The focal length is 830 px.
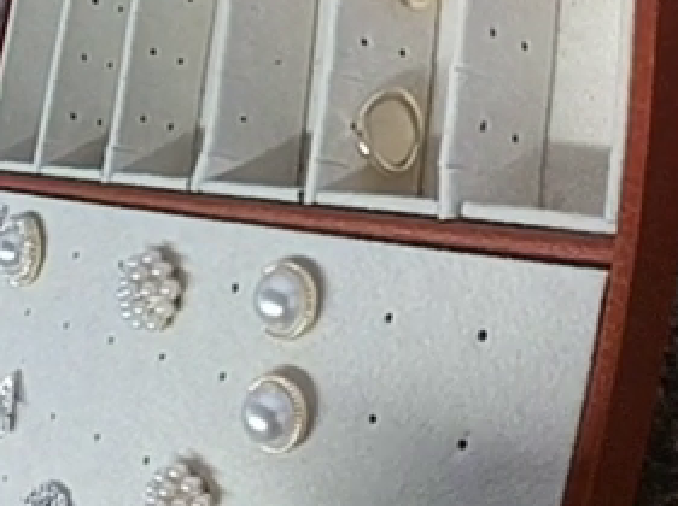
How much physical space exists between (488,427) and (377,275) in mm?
26

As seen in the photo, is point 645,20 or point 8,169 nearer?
point 645,20

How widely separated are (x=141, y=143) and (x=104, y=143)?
0.052 ft

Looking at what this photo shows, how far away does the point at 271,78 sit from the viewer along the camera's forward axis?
143 millimetres

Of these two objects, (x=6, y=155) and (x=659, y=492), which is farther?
(x=6, y=155)

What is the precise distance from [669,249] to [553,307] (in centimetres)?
2.1

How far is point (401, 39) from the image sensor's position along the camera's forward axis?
0.425 feet

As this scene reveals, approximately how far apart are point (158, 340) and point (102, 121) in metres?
0.053

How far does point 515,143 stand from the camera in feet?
0.387

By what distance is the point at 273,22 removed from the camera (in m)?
0.142

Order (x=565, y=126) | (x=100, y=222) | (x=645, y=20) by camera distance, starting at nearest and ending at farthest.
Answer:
1. (x=645, y=20)
2. (x=565, y=126)
3. (x=100, y=222)

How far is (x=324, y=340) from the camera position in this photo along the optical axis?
0.390 feet

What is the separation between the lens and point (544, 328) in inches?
3.92

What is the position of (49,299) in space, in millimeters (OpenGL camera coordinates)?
(-58, -10, -159)

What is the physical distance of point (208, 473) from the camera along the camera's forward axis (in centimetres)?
13.0

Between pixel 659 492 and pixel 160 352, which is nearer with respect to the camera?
pixel 659 492

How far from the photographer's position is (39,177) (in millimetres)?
167

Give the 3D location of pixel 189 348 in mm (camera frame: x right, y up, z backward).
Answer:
(-25, -16, -135)

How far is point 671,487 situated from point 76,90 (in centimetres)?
13.6

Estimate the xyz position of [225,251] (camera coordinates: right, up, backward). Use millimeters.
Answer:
(-18, 0, -132)

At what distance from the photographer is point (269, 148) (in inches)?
5.64

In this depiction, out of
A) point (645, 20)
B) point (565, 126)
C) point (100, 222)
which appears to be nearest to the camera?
point (645, 20)
